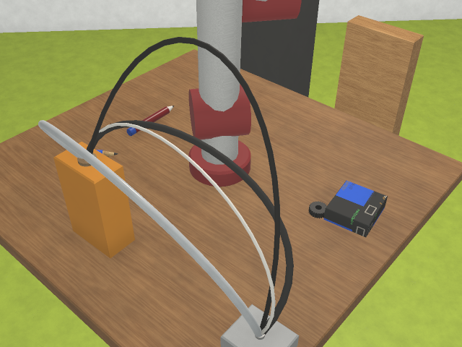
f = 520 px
**Question:** The box located at (x=355, y=208) or the marker located at (x=151, y=118), which one's closer?
**Answer:** The box is closer to the camera.

**Question:** Pixel (x=303, y=135) or the gear located at (x=317, y=210), which one's closer?
**Answer:** The gear located at (x=317, y=210) is closer to the camera.

**Question:** Pixel (x=214, y=125) or pixel (x=47, y=290), which one's closer?
**Answer:** Pixel (x=214, y=125) is closer to the camera.

**Question:** Pixel (x=193, y=25) or pixel (x=27, y=254), which one's closer?
**Answer:** Pixel (x=27, y=254) is closer to the camera.

**Question:** how far between the marker located at (x=151, y=118) and the gear located at (x=317, y=210)
**Answer:** 40.8 cm or so.

**Question:** What distance is there between pixel (x=27, y=254) and the box located at (x=355, y=208)?
**Answer:** About 52.4 cm, straight-line.

**Question:** How far is pixel (x=202, y=113) away from pixel (x=214, y=125)?
**Answer:** I get 2.8 cm.

**Question:** Give me the direct distance from pixel (x=47, y=290) to pixel (x=159, y=183).
**Answer:** Roughly 119.7 cm in a straight line.

